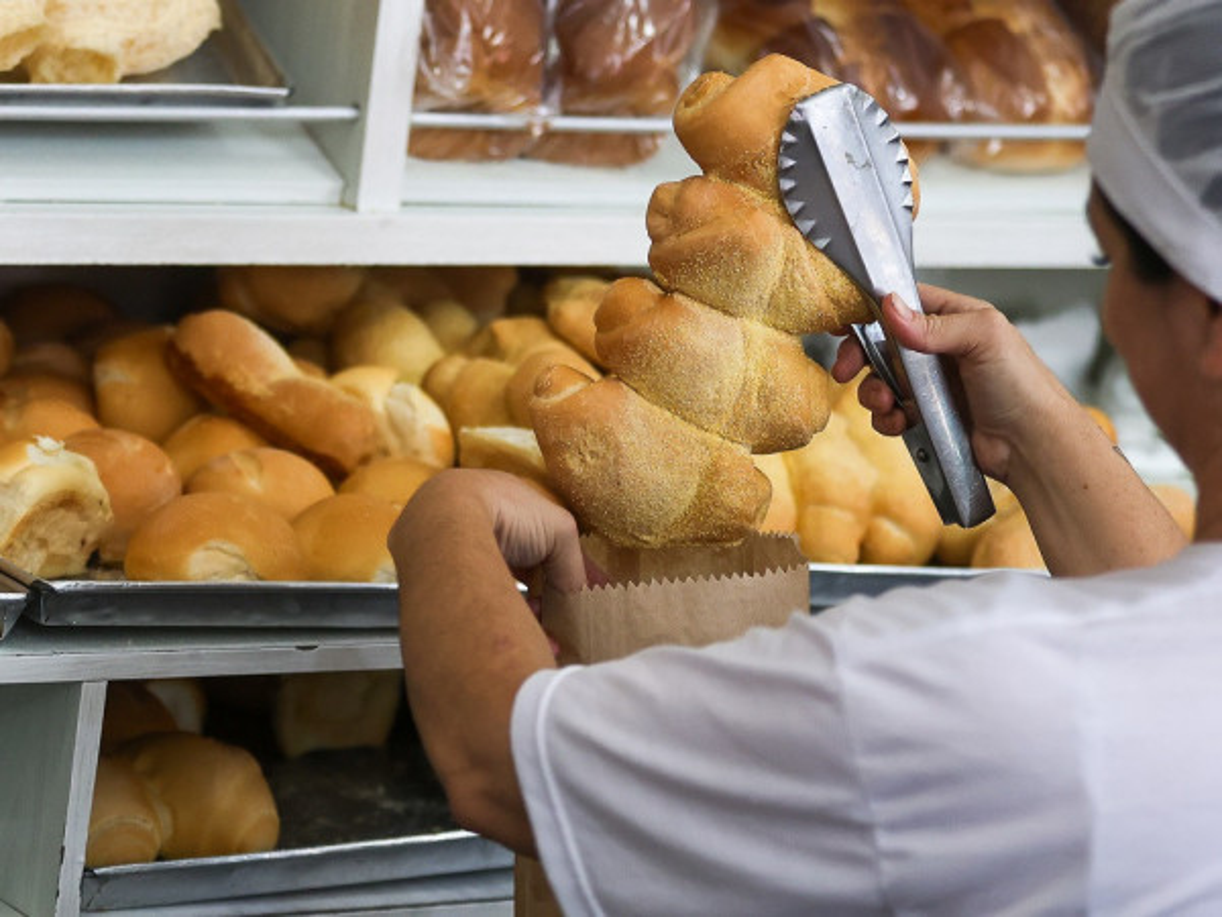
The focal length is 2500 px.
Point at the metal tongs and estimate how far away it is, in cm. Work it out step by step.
Location: (876, 255)
Edges: (819, 92), (966, 524)
Apparent span = √((966 − 819)² + (524 − 92)²) = 456 px
Real span ≈ 24.4 cm
Depth = focal length × real span / apparent span = 2500 × 24.4 / 456 = 133.8 cm
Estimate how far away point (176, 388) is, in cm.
181.8
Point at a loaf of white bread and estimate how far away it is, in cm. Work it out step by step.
Location: (703, 337)
Edges: (638, 545), (789, 60)
Apparent span = √((789 − 638)² + (545 − 60)²) = 508 px
Real span ≈ 28.3 cm
Depth = focal length × real span / apparent span = 2500 × 28.3 / 508 = 139.3 cm
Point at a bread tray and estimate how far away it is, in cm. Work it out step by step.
Location: (310, 877)
Edges: (82, 893), (510, 865)
Apparent span = √((510 − 82)² + (893 − 865)²) = 429 px
Real span ≈ 27.7 cm
Depth = focal length × real span / apparent span = 2500 × 27.7 / 429 = 161.4 cm
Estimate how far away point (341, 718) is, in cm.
184.8
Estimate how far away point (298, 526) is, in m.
1.66
